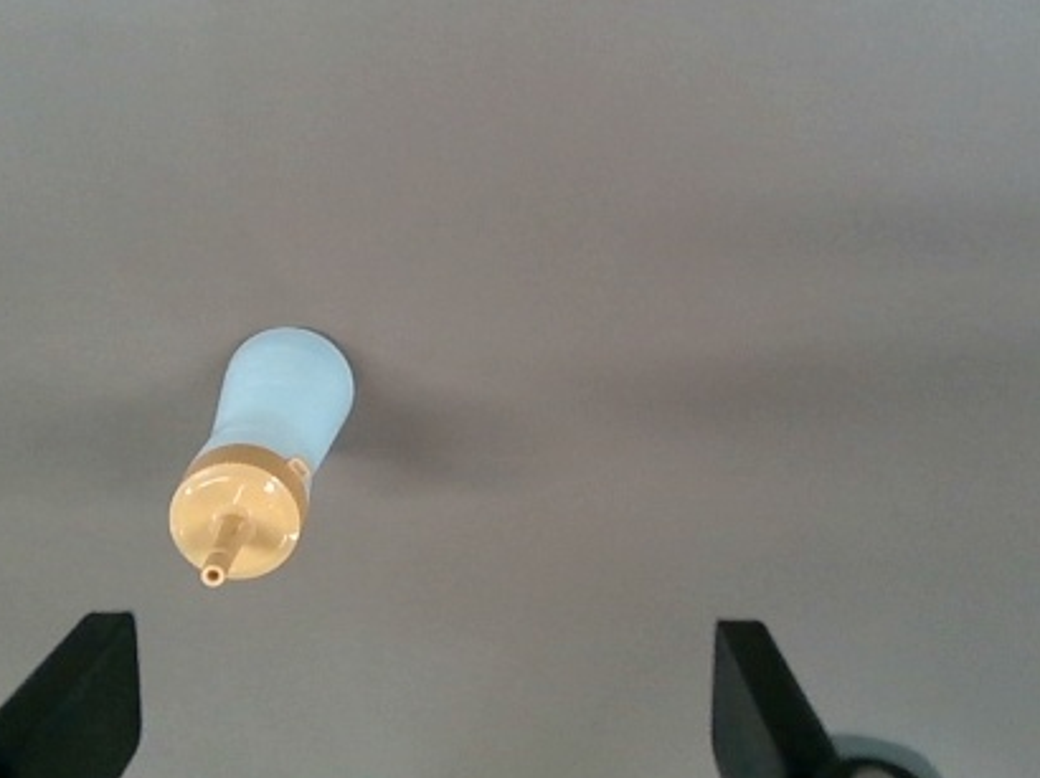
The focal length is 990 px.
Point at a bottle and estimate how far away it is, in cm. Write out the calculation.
Location: (242, 500)
Edge pixels: (210, 439), (311, 479)
Size in pixels = √((311 − 210)² + (479 − 439)²) = 109 px
True size ≈ 4.7 cm
Depth = focal length × true size / size in pixels = 990 × 4.7 / 109 = 42.7 cm
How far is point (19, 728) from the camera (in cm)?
11.6
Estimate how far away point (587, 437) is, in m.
0.56
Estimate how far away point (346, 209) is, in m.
0.52
